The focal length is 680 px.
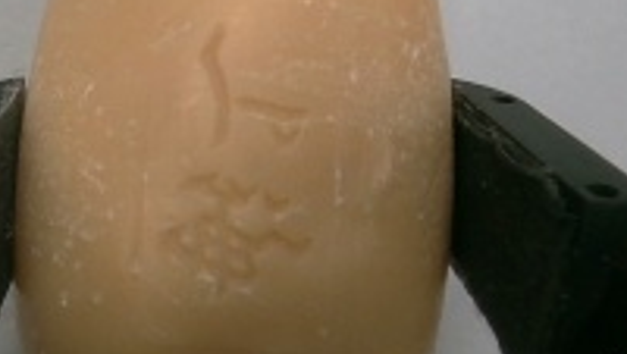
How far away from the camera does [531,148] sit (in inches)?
3.37

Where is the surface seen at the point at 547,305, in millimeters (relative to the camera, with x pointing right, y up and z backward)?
(25, -14, -81)

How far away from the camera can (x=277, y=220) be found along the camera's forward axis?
0.076 m

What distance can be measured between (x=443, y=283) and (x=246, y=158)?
0.034 metres

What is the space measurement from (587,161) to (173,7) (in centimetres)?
5.0

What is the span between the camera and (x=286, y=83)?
77mm

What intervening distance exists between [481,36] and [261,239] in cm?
7.8

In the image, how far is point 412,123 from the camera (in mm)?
86

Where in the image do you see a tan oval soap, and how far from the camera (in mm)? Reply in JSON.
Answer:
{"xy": [233, 192], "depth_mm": 74}

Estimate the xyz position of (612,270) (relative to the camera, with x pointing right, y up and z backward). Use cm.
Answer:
(3.1, -1.0, -7.9)

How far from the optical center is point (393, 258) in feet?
0.271

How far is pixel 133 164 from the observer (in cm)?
7.4

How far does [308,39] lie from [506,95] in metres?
0.037

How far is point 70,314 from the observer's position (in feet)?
0.244

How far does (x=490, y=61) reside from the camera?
135 millimetres
